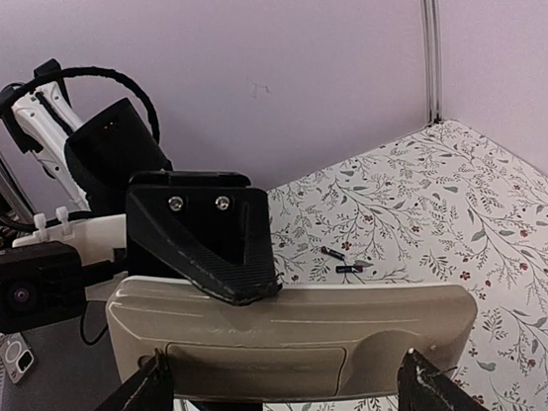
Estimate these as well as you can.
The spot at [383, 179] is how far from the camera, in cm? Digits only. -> 67.3
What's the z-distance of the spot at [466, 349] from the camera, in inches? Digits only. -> 14.5
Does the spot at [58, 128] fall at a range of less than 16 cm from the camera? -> No.
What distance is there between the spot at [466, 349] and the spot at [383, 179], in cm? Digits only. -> 39.2
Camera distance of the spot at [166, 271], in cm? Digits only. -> 14.0
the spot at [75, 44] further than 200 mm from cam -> Yes.
